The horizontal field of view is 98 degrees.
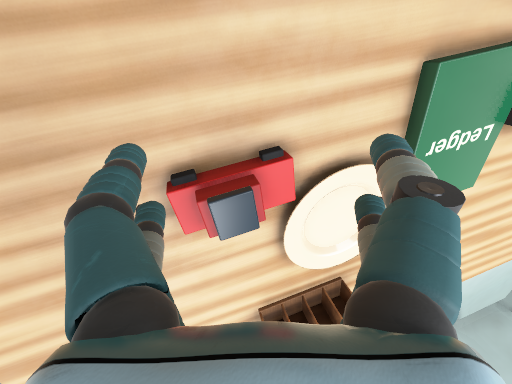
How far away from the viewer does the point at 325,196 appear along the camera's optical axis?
322 mm

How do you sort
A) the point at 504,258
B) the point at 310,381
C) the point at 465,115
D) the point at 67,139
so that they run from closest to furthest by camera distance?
the point at 310,381, the point at 67,139, the point at 465,115, the point at 504,258

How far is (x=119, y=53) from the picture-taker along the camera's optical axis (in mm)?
179

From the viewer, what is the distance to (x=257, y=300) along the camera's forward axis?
0.416m

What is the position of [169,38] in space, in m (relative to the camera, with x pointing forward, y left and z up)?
(0.183, 0.071, 0.125)

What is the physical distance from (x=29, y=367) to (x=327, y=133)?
21.11 inches

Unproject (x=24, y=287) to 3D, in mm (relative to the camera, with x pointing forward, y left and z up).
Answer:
(260, 268, -111)

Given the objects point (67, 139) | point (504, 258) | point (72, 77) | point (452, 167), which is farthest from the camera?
point (504, 258)

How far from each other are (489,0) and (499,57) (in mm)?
63

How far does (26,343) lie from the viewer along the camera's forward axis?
30.4 cm

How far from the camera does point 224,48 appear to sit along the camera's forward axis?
0.651 feet

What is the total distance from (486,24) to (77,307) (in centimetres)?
43.5

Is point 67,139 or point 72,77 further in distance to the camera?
point 67,139

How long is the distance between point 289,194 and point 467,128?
0.274 metres

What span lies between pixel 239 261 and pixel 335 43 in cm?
30.2

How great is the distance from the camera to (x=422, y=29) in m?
0.243

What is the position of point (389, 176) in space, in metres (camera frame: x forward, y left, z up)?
(0.084, -0.050, 0.006)

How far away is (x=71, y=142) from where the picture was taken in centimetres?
20.0

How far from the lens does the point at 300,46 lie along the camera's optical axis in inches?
8.50

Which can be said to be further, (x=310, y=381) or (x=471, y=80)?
(x=471, y=80)

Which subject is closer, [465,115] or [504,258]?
[465,115]

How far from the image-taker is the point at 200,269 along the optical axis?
0.330 meters

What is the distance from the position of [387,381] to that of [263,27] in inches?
9.48
